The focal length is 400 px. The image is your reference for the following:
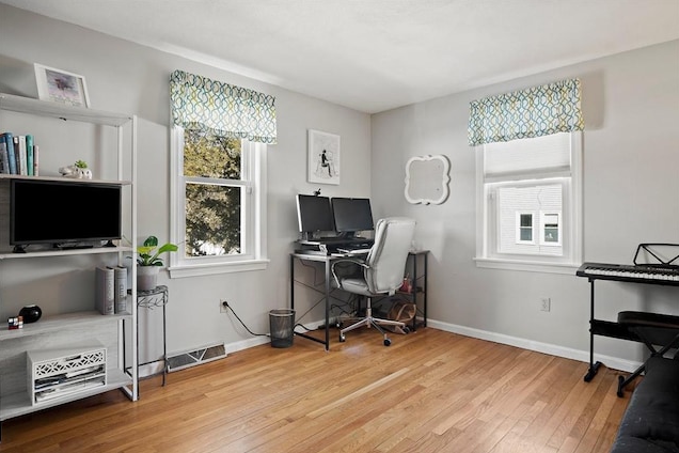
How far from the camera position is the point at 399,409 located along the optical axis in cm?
240

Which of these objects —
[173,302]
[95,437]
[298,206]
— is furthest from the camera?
[298,206]

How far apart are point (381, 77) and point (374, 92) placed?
398 millimetres

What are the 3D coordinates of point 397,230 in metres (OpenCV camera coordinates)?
(0.51, 0.03, 3.51)

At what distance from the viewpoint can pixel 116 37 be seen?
2.78 m

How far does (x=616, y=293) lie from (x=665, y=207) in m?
0.70

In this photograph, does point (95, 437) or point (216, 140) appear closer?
point (95, 437)

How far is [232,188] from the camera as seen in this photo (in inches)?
139

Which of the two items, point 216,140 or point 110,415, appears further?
point 216,140

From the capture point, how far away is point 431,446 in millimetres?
2024

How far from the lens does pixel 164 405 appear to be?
97.0 inches

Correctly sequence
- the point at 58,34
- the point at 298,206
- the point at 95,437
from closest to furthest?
the point at 95,437 → the point at 58,34 → the point at 298,206

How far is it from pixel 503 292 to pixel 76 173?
11.4 feet

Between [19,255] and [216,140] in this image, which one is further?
[216,140]

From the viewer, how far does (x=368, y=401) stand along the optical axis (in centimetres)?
251

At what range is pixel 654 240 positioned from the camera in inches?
113

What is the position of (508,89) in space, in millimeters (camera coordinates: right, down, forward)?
(1529, -1240, 3605)

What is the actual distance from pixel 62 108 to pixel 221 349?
6.81 feet

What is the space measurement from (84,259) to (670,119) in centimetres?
414

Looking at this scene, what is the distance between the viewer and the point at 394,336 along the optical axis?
12.7ft

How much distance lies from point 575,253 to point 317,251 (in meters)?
2.19

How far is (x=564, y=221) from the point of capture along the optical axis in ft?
11.0

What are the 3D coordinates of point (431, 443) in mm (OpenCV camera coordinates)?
(473, 1114, 2041)
